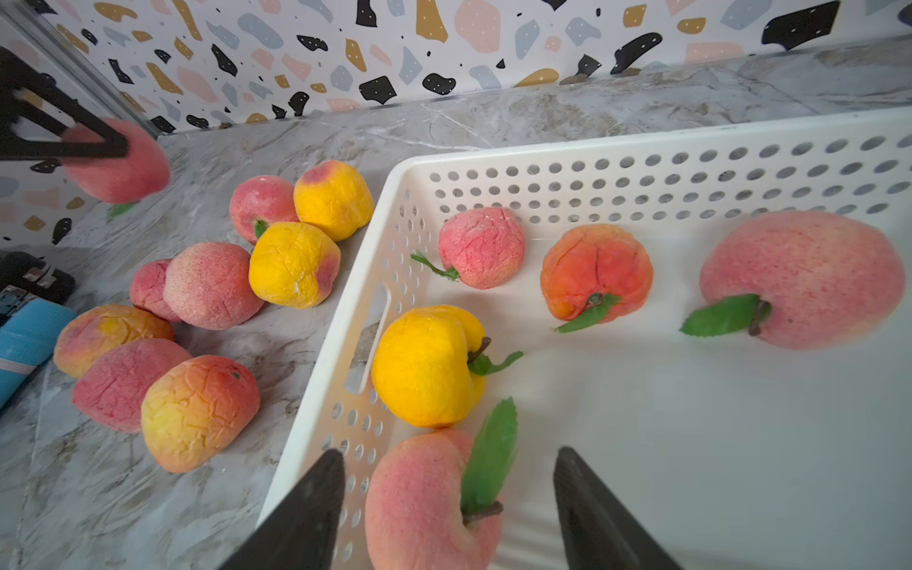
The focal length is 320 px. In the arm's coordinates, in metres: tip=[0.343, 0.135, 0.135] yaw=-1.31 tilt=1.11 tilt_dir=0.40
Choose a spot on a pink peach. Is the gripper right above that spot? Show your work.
Pink peach: pixel (423, 504)
Where the gripper would land: (485, 489)
Offset right in the picture ≈ -0.026 m
Offset up in the picture ≈ -0.005 m
Picture right, in the arm's axes = (cos(yaw), sin(yaw)) = (cos(-1.31), sin(-1.31)) = (0.258, -0.966)
Picture up, in the arm's axes = (-sin(yaw), cos(yaw)) = (0.966, 0.258)
Move = offset right * picture right + offset up * picture up = -0.026 * (0.258, -0.966) + (-0.005) * (0.966, 0.258) = (-0.012, 0.024) m
New position = tip + move = (0.343, 0.135) + (-0.012, 0.024) = (0.331, 0.159) m
Distance to move = sqrt((-0.012)^2 + 0.024^2) = 0.027 m
Lined up (within 0.02 m)? 0.027 >= 0.02, so no
